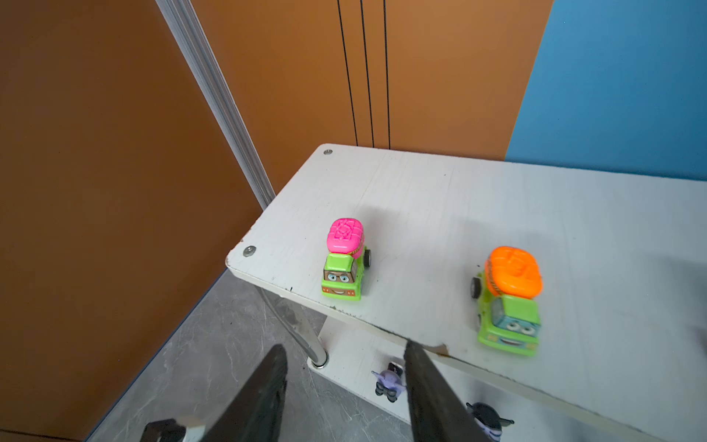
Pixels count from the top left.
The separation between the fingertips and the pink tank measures 3.4 inches.
